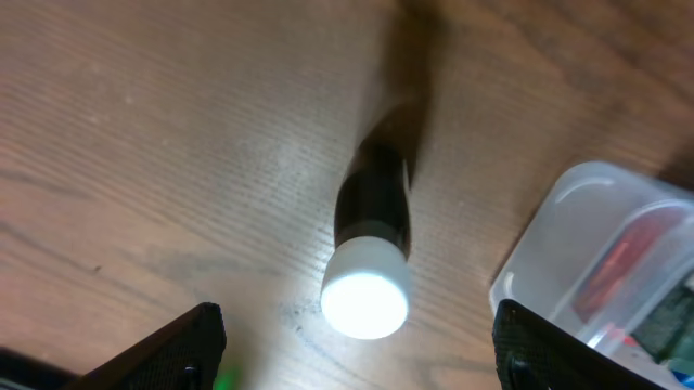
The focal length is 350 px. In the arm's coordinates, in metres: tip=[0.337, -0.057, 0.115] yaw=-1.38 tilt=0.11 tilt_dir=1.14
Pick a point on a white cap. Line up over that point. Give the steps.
White cap: at (364, 294)
Spot straight below the gripper: (351, 285)
Error right in the image: about 0.005 m
Error up in the image: about -0.003 m
Image right, in the arm's axes = (cos(yaw), sin(yaw)) = (cos(-1.38), sin(-1.38)) = (0.190, -0.982)
Image up, in the arm's axes = (-sin(yaw), cos(yaw)) = (0.982, 0.190)
Move = error right * image right + error up * image up = 0.005 * (0.190, -0.982) + (-0.003) * (0.982, 0.190) = (-0.002, -0.005) m
Target = tip + move = (0.337, -0.057) + (-0.002, -0.005) = (0.335, -0.062) m
Distance to move = sqrt((-0.002)^2 + (-0.005)^2) = 0.005 m
Lined up before moving (within 0.02 m)? 0.005 < 0.02, so yes
